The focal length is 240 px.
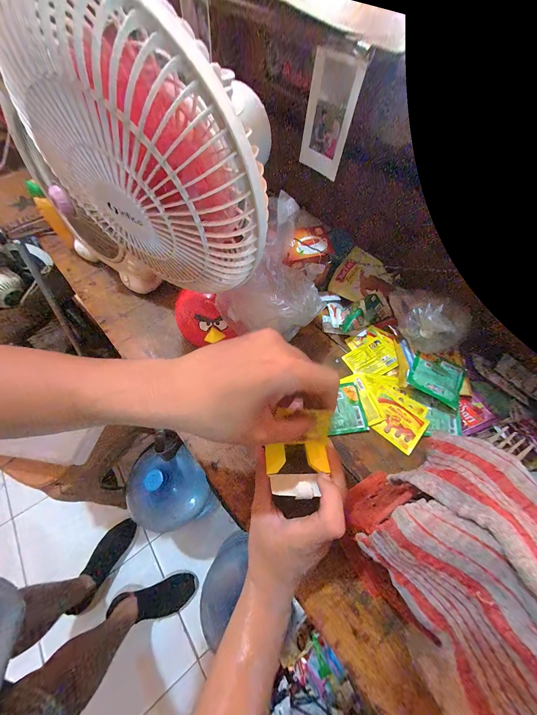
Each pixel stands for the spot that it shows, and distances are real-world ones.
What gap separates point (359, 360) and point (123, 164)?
0.370m

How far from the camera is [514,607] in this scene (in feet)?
0.387

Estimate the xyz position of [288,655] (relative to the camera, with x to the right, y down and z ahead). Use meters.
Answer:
(0.061, 0.918, 0.748)

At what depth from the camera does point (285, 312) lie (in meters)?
0.318

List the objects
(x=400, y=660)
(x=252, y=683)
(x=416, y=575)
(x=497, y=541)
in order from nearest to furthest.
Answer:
(x=497, y=541), (x=416, y=575), (x=252, y=683), (x=400, y=660)

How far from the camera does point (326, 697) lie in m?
0.726

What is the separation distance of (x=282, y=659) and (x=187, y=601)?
14.14 inches

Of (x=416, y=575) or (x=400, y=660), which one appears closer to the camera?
(x=416, y=575)

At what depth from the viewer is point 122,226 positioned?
21.8 cm

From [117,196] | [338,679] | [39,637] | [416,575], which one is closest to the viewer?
[416,575]

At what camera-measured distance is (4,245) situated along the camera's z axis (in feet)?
2.364

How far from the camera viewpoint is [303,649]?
75.9 cm

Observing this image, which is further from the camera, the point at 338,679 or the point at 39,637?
the point at 338,679

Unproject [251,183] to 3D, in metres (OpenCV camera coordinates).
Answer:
(-0.011, -0.116, 0.162)

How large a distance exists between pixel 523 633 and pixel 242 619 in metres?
0.219

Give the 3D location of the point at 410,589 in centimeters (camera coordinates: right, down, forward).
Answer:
(9.4, 15.3, 16.1)

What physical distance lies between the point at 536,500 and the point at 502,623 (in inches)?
3.06

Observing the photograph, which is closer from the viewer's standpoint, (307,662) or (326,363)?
(326,363)

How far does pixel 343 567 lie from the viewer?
272 mm

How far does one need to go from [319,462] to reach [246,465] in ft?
0.395

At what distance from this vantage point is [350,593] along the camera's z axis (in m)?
0.266

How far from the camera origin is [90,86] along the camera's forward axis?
12.8 cm

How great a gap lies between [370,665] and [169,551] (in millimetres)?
974
